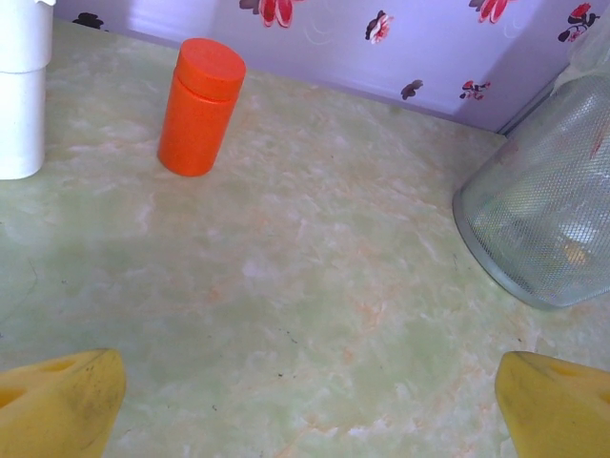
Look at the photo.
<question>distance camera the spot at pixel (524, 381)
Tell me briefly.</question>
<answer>3 inches.</answer>
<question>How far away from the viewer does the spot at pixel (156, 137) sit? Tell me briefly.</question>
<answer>Around 14 inches.</answer>
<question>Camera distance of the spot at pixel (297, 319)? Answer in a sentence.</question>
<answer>That's 12 inches.</answer>
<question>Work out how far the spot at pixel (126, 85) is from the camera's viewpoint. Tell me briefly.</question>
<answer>Around 15 inches.</answer>
